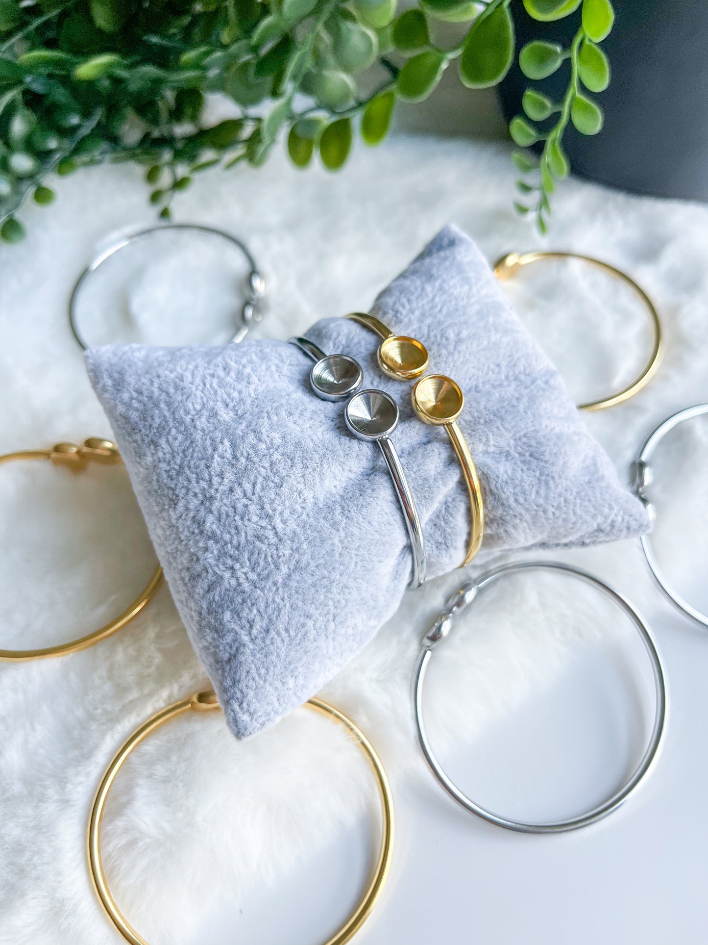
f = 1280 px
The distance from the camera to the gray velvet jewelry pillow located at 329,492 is 0.277 m.
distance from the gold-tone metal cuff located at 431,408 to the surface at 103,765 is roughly 0.108 m
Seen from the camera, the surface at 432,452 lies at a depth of 0.282 m.
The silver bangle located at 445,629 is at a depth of 0.299 m.
